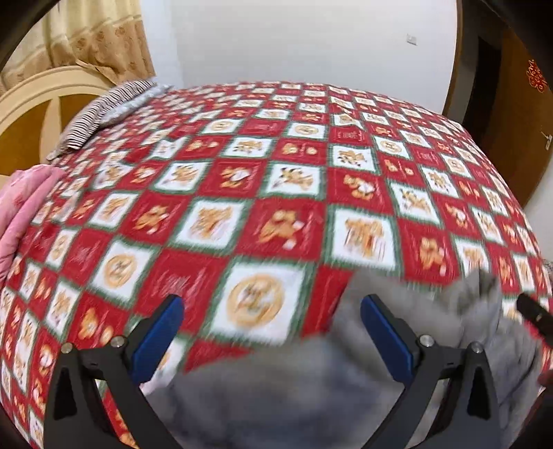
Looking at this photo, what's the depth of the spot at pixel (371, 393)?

10.4 cm

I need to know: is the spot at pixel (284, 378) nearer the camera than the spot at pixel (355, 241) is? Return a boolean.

true

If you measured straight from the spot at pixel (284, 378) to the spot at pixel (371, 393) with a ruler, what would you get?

6.3 cm

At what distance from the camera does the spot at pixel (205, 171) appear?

31.8 cm

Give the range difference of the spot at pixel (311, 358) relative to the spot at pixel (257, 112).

-34.1 cm

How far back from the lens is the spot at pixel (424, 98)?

113.8 cm

